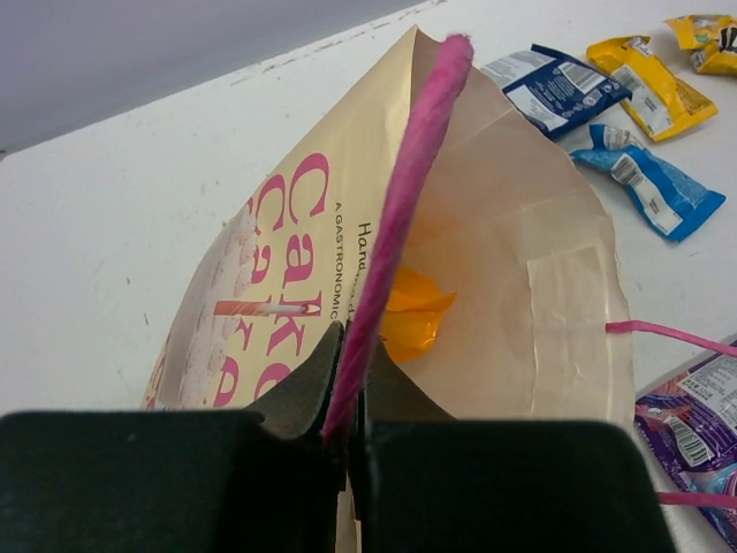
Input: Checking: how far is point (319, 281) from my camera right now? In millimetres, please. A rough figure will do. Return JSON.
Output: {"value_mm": 161}
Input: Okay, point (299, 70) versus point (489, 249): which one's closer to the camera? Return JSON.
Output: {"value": "point (489, 249)"}
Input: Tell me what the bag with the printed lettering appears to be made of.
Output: Paper, by the look of it.
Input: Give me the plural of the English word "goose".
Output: Geese.
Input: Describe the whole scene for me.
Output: A gripper with dark jaws is at an open bag with pink lettering and pink cord handles, standing on a white surface. Something orange and shiny is visible inside the bag. Several colorful packets, including yellow, blue and purple ones, lie on the surface to the right.
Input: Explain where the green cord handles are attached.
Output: The cord handles are pink, not green; they're attached to the bag.
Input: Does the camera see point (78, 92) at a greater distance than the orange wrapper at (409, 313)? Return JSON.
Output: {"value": true}
